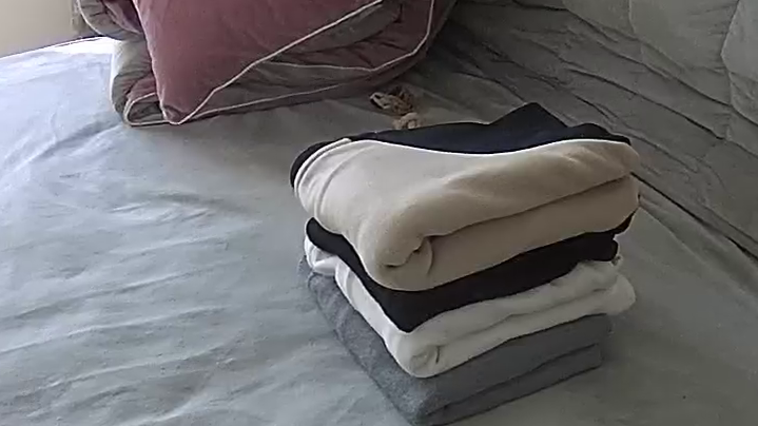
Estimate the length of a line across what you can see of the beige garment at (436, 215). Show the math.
Real size ≈ 20.5 cm
Edge pixels: (311, 215), (629, 215)
Size in pixels = 629 - 311 = 318 px
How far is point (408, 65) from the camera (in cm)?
106.4
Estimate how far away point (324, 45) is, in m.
1.018
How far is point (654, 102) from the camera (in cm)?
76.3
